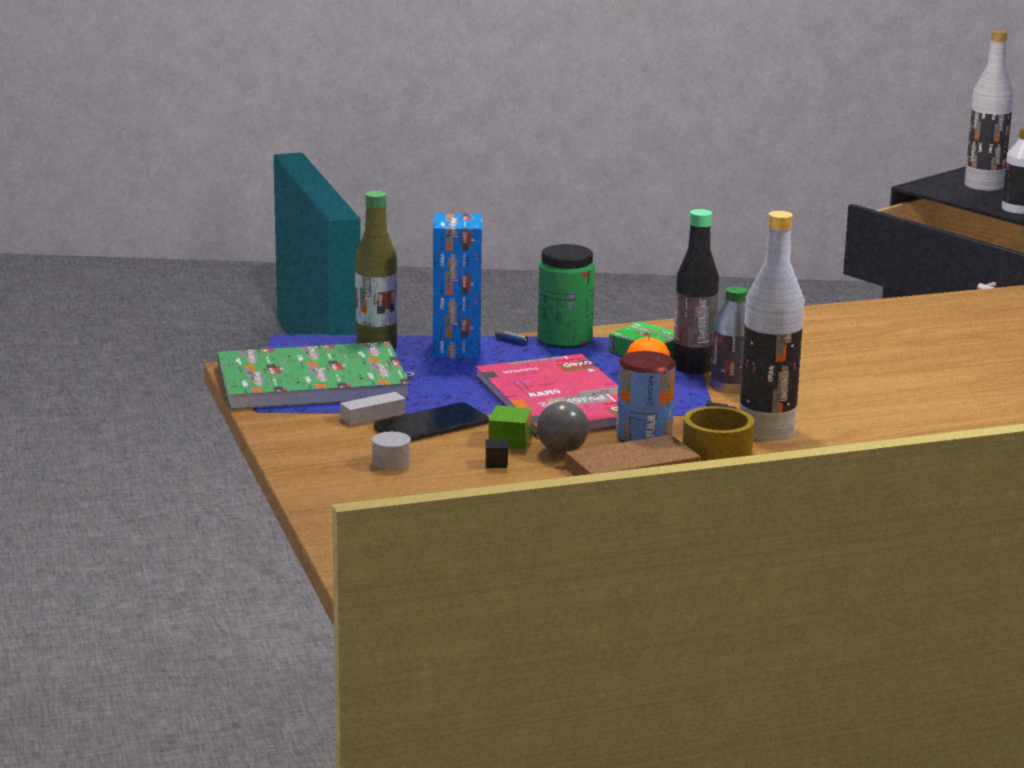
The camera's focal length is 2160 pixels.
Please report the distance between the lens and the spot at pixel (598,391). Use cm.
Roughly 297 cm.
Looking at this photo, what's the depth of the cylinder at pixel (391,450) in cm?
Roughly 274 cm.
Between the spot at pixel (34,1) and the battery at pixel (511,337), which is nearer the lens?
The battery at pixel (511,337).
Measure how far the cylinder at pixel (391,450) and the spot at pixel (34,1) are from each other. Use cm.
Roughly 347 cm.
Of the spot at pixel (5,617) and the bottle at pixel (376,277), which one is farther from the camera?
The spot at pixel (5,617).
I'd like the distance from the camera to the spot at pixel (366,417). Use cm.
Roughly 289 cm.
